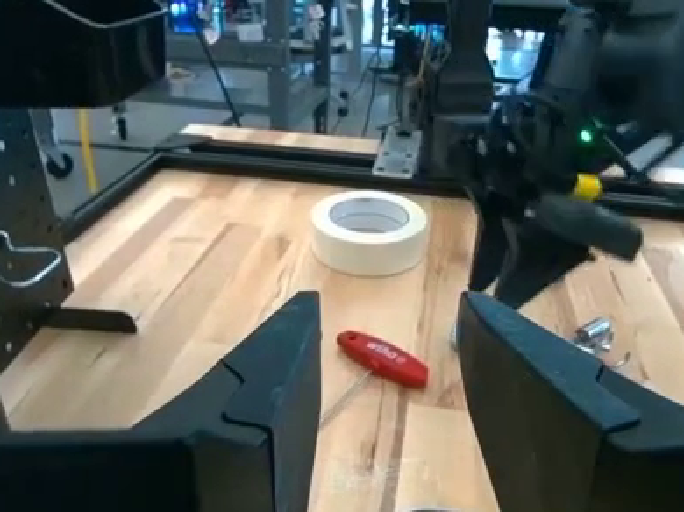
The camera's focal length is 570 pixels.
> Rotate this image 180 degrees: would the white tape roll at [360, 218] then appear higher than the red screwdriver at [386, 362]?
Options: yes | no
no
> Pushed sideways the long way to the frame's border, which border does the small black bin at [32, 44] hit, right or left?
Options: left | right
right
